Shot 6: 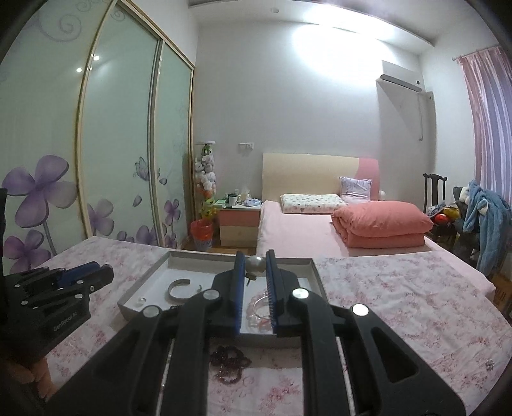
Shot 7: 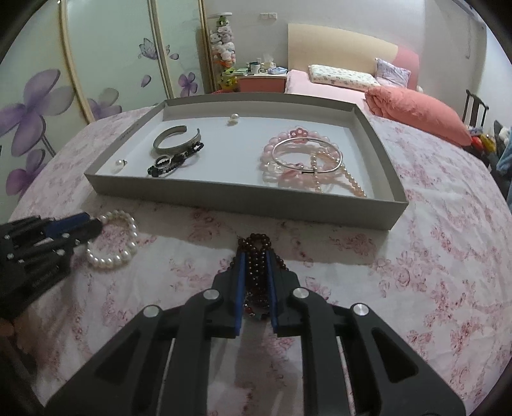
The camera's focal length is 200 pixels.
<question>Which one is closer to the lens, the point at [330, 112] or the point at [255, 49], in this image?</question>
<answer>the point at [330, 112]</answer>
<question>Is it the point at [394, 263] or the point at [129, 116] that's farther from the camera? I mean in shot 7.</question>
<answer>the point at [129, 116]</answer>
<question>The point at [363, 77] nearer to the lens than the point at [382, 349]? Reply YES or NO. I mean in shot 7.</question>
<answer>NO</answer>
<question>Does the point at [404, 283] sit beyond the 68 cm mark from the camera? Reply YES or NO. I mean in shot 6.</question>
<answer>NO</answer>
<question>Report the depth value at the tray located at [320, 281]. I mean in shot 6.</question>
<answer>31.4 cm</answer>
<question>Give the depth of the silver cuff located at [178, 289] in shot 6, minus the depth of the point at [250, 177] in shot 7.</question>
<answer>14.7 cm</answer>
